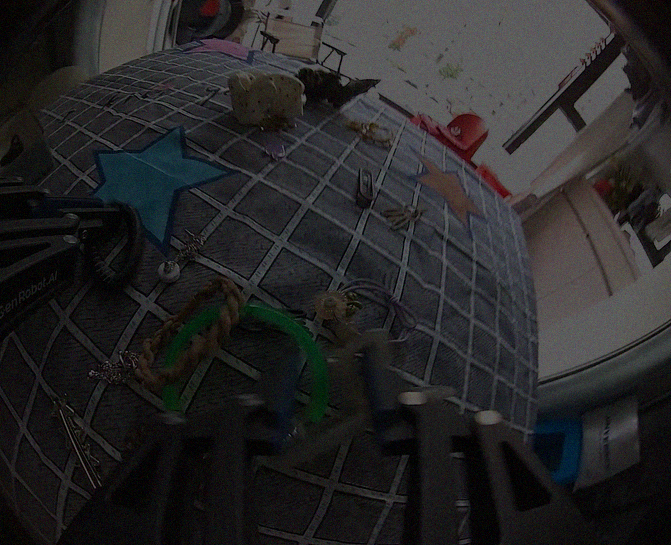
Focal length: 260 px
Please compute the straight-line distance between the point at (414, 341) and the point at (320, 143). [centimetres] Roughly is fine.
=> It's about 20 cm.
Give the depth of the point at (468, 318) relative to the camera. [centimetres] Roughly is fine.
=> The point at (468, 318) sits about 20 cm away.
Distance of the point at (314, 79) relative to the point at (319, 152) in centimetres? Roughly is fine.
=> My estimate is 12 cm.
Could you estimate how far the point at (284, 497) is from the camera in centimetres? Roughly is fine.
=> I'd say 10 cm.
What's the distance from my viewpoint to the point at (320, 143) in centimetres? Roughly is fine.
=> Depth: 23 cm.
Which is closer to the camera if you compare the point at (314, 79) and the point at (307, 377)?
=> The nearer one is the point at (307, 377).
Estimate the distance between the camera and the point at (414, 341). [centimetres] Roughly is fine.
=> 17 cm, roughly.
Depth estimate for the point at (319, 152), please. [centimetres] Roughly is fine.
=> Depth: 22 cm.
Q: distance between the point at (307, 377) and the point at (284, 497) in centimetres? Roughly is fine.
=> The distance is about 7 cm.
